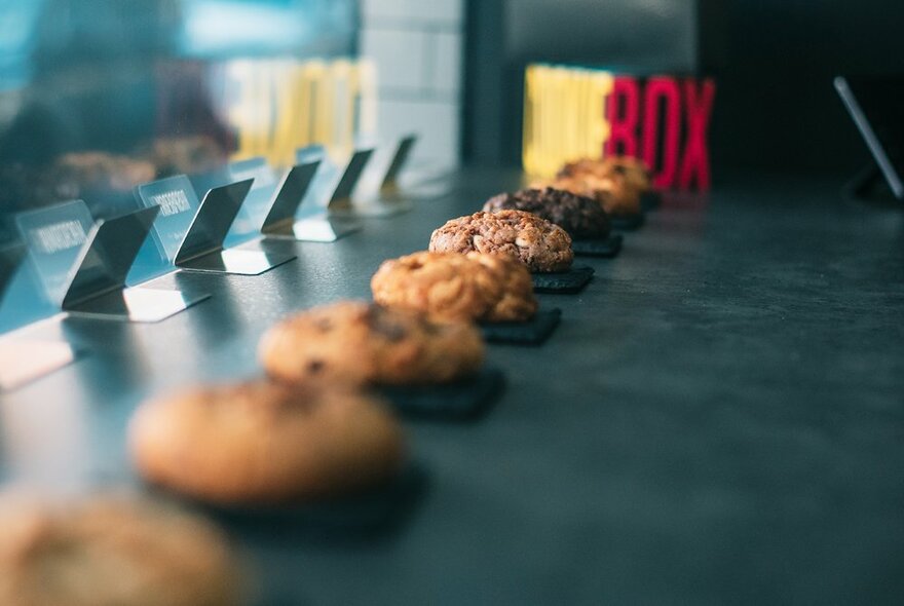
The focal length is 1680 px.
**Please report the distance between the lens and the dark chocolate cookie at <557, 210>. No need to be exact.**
The dark chocolate cookie at <557, 210> is at a depth of 116 cm.

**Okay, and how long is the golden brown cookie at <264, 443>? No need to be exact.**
Taking its longest dimension, the golden brown cookie at <264, 443> measures about 10 cm.

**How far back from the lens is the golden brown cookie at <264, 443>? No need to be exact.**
Relative to the camera, the golden brown cookie at <264, 443> sits at a depth of 64 cm.

